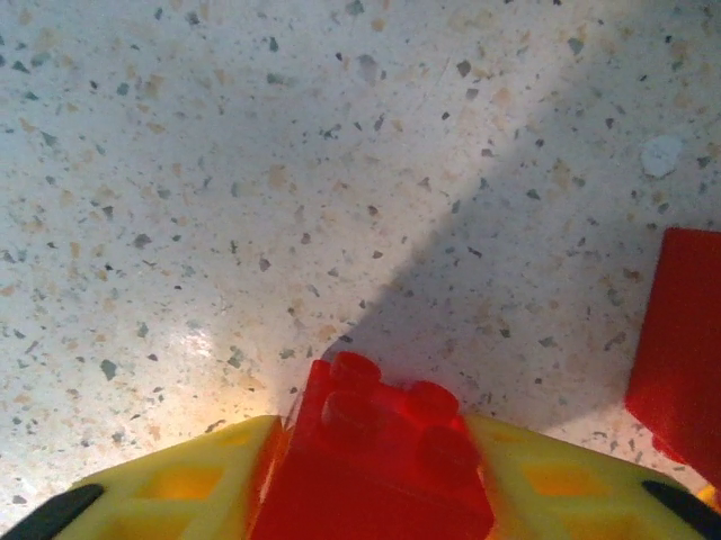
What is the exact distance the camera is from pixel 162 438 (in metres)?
0.095

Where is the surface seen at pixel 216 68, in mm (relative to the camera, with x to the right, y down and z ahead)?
(-26, -37, 79)

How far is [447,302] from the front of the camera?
0.087m

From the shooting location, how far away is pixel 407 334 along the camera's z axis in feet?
0.292

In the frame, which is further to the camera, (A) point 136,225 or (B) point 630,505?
(A) point 136,225

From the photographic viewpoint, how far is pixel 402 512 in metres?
0.065

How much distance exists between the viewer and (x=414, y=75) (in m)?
0.079

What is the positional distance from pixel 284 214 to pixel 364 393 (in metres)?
0.037

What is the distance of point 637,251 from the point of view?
85mm

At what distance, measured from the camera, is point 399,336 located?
0.089 meters

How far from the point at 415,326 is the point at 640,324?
0.045 meters

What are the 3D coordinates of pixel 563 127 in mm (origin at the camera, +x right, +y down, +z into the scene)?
(37, -27, 80)

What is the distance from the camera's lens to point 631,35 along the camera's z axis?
3.01 inches

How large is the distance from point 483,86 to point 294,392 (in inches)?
2.75

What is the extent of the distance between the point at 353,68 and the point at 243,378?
64 millimetres

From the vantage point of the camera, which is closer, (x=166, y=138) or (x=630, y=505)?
(x=630, y=505)

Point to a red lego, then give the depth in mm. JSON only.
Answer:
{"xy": [383, 433], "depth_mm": 73}
